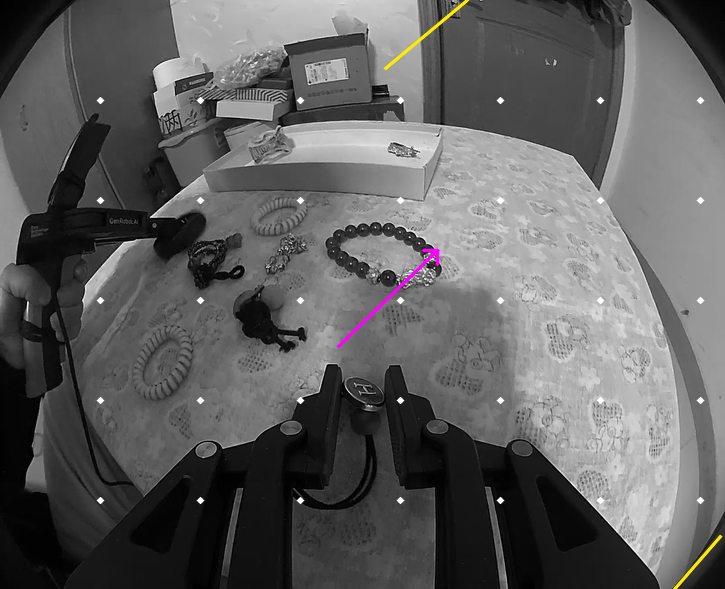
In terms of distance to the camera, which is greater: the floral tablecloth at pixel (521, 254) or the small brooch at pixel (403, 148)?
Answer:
small brooch
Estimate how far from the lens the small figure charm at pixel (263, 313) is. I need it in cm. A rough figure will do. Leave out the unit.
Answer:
15
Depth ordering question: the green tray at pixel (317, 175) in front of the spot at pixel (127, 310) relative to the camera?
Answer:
no
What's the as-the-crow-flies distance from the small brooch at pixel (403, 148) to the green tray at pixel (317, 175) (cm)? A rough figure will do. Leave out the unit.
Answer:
13
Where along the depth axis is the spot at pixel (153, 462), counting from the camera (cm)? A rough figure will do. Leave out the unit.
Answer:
10
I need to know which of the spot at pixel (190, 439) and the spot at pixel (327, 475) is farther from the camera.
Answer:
spot at pixel (190, 439)
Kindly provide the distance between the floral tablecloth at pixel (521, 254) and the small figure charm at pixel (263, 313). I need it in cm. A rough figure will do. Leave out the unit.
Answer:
18
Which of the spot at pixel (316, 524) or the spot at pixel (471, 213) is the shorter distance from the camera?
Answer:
spot at pixel (316, 524)
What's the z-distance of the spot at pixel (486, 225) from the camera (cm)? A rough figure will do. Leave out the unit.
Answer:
20
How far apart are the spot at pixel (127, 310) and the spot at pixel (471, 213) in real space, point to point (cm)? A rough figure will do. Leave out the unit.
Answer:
31
